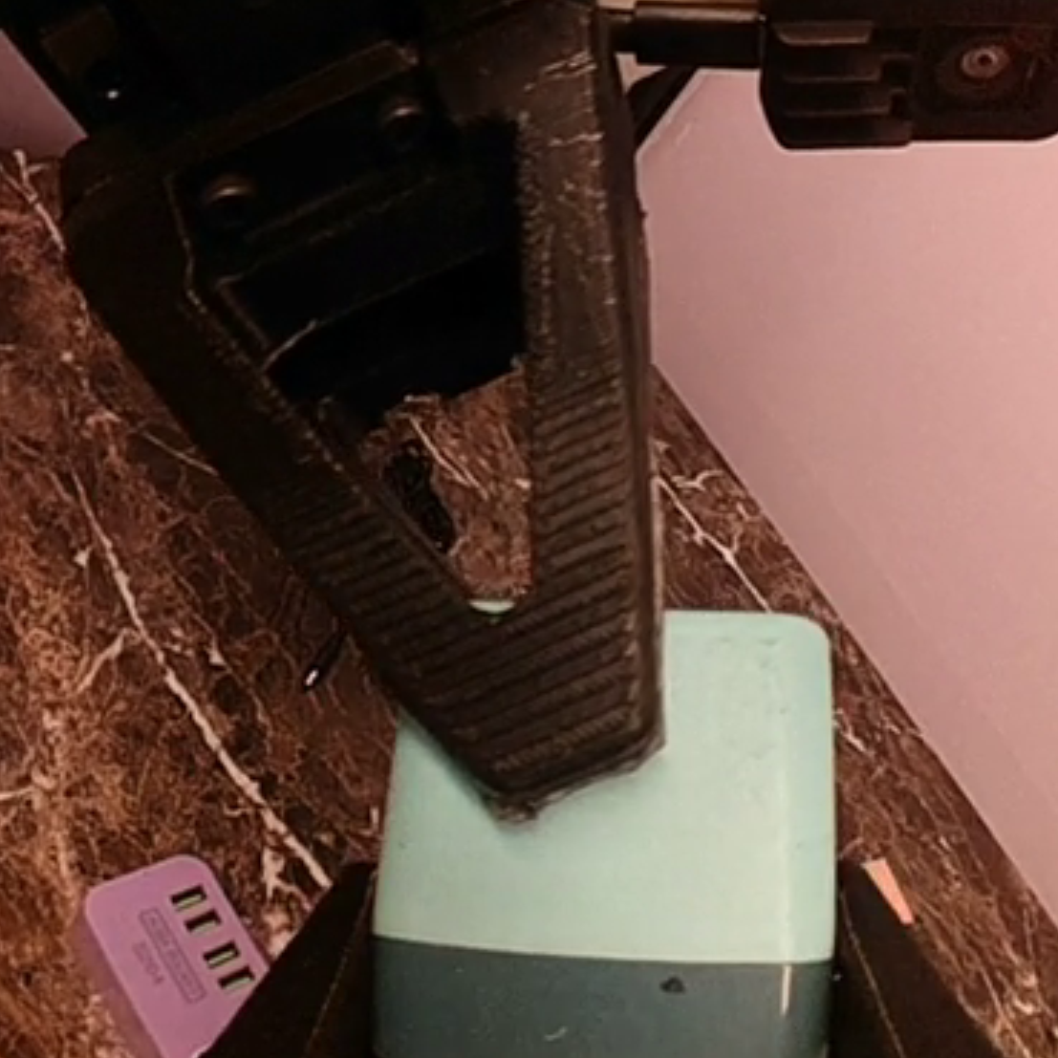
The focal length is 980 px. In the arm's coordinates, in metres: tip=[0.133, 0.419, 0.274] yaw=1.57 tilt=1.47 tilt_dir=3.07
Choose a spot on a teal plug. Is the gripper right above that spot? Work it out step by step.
Teal plug: at (620, 941)
Going straight down, the gripper lands at: (601, 911)
Offset right in the picture ≈ -0.009 m
Offset up in the picture ≈ -0.013 m
Picture right, in the arm's axes = (cos(yaw), sin(yaw)) = (cos(1.57), sin(1.57)) = (0.001, 1.000)
Picture up, in the arm's axes = (-sin(yaw), cos(yaw)) = (-1.000, 0.001)
Move = offset right * picture right + offset up * picture up = -0.009 * (0.001, 1.000) + (-0.013) * (-1.000, 0.001) = (0.013, -0.009) m
Goal = tip + move = (0.133, 0.419) + (0.013, -0.009) = (0.146, 0.410) m
Distance to move = sqrt(0.013^2 + (-0.009)^2) = 0.016 m
Lined up (within 0.02 m)? 0.016 < 0.02, so yes
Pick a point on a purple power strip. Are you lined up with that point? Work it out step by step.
Purple power strip: at (170, 953)
Going straight down, the gripper lands at: (601, 911)
Offset right in the picture ≈ -0.007 m
Offset up in the picture ≈ 0.075 m, after correcting for the viewing angle (in raw pixels, the point is below the landing spot)
Picture right, in the arm's axes = (cos(yaw), sin(yaw)) = (cos(1.57), sin(1.57)) = (0.001, 1.000)
Picture up, in the arm's axes = (-sin(yaw), cos(yaw)) = (-1.000, 0.001)
Move = offset right * picture right + offset up * picture up = -0.007 * (0.001, 1.000) + 0.075 * (-1.000, 0.001) = (-0.075, -0.007) m
Goal = tip + move = (0.133, 0.419) + (-0.075, -0.007) = (0.058, 0.412) m
Distance to move = sqrt((-0.075)^2 + (-0.007)^2) = 0.075 m
Lined up (within 0.02 m)? 0.075 >= 0.02, so no
